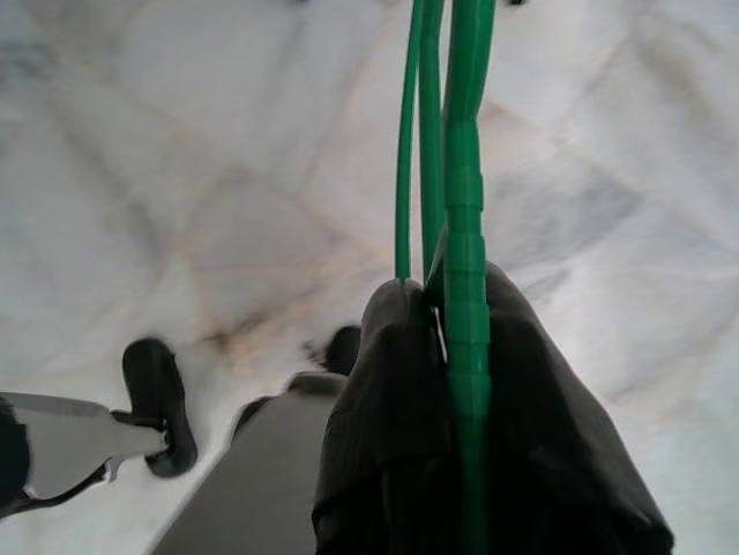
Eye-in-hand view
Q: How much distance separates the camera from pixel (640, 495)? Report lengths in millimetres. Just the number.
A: 57
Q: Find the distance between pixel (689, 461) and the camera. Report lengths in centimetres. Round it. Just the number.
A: 62
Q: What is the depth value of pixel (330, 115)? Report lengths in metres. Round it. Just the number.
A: 0.61
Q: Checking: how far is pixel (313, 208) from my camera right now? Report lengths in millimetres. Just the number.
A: 623
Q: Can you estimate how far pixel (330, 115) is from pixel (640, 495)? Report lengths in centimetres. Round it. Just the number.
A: 61
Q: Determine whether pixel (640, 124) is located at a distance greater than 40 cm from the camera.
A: Yep
